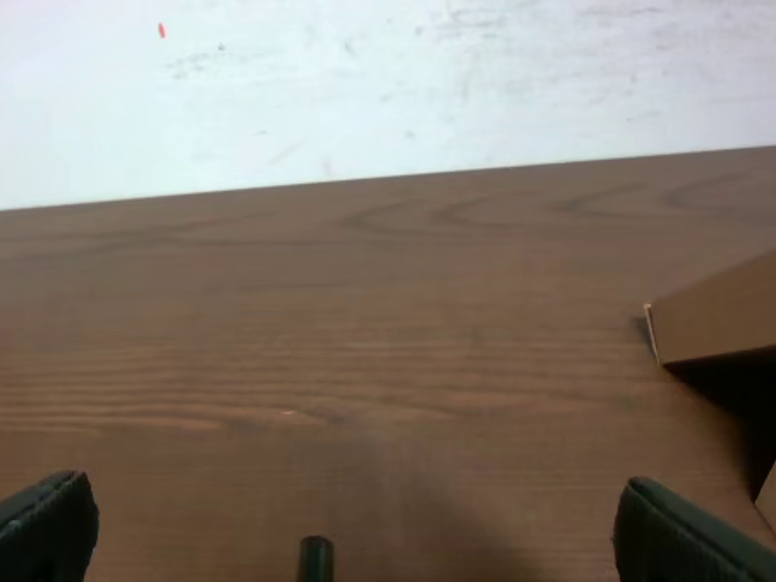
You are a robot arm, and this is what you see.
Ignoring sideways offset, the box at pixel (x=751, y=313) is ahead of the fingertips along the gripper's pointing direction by 0.146 meters.
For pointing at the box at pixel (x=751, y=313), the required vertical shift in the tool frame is down.
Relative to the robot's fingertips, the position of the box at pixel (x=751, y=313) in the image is higher.
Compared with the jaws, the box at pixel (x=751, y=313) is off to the right.
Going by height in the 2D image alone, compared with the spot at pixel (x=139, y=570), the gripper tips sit higher.
